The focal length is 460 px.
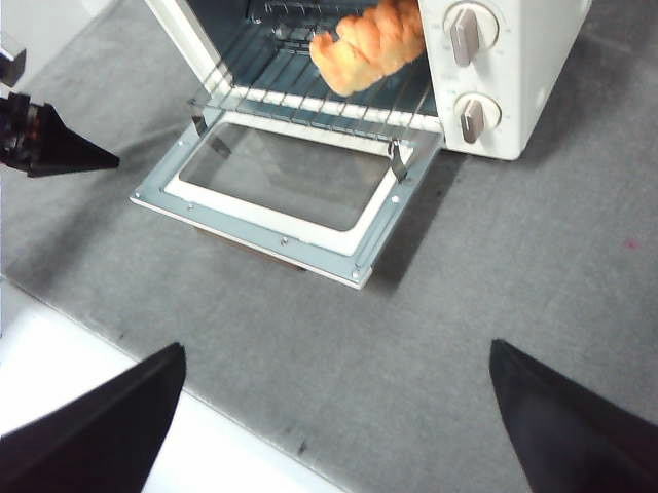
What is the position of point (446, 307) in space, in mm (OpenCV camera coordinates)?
(88, 50, 371)

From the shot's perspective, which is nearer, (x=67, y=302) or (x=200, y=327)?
(x=200, y=327)

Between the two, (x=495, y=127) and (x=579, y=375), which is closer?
(x=579, y=375)

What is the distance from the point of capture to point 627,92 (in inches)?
16.66

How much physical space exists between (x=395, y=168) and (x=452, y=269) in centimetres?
10.2

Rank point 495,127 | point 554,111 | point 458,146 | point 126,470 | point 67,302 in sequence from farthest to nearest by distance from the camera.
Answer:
point 67,302 > point 554,111 > point 458,146 > point 495,127 > point 126,470

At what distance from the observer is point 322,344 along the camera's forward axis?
0.386m

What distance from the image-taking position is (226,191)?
519mm

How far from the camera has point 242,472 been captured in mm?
350

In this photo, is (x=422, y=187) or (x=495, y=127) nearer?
(x=495, y=127)

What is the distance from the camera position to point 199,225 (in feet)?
1.487

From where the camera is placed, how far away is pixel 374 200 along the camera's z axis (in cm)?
41.8

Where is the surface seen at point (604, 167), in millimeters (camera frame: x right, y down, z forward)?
(224, -65, 392)

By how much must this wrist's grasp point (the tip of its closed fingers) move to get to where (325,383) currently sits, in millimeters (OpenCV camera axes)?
(-10, 80, 244)

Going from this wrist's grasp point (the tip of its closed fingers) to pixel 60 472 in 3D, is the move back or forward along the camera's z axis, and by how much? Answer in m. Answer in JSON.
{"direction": "back", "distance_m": 0.048}

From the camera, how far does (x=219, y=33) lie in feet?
1.649

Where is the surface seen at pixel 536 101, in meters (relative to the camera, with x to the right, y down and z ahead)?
(0.158, -0.115, 0.370)

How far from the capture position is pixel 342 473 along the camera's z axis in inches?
12.96

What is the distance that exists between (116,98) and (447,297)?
575 millimetres

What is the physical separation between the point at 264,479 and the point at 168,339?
0.533 ft

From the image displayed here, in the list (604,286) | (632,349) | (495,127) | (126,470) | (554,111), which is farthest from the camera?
(554,111)

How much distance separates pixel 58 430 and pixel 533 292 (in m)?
0.340

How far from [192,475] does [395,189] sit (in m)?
0.284

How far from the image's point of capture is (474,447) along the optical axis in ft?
1.030

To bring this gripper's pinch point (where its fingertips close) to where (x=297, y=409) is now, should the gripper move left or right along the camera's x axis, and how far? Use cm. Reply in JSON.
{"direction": "left", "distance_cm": 3.2}

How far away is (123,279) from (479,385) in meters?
0.369

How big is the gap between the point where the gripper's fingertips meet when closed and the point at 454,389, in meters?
0.242
